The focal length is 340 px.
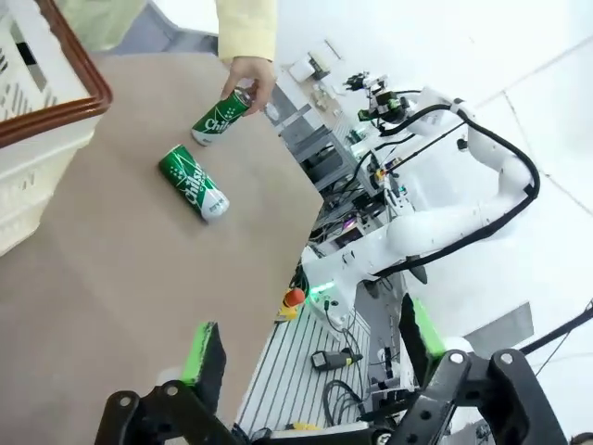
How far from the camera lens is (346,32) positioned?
11.978 ft

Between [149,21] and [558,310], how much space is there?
3.545 metres

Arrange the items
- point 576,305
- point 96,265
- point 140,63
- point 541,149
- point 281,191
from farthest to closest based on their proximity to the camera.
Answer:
point 541,149, point 576,305, point 281,191, point 140,63, point 96,265

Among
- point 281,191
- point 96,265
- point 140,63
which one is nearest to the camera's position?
point 96,265

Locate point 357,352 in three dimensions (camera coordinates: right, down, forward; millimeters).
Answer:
(195, 402, 1022)

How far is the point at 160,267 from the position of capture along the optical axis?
0.436 metres

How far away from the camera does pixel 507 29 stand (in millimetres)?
3019

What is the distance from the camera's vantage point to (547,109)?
3356 millimetres

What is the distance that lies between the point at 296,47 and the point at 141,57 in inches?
151.18

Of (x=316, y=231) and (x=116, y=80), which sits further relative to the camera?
(x=316, y=231)

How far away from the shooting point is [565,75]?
9.803 feet

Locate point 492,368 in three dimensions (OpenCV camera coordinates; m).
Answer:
(0.063, 0.045, 0.089)

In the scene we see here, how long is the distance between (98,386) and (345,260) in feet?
2.403

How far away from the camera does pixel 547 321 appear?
7.856ft

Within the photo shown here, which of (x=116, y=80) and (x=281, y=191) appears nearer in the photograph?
(x=116, y=80)

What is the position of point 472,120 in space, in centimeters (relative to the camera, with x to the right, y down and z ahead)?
(51.3, -31.2, 85.9)

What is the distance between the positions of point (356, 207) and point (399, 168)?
769mm

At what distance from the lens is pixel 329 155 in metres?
2.865

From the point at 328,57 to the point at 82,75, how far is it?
2.892m

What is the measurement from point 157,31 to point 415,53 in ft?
11.726

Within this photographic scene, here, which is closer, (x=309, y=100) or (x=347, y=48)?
(x=309, y=100)

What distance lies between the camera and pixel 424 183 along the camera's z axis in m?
2.843

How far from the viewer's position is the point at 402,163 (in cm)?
309.2
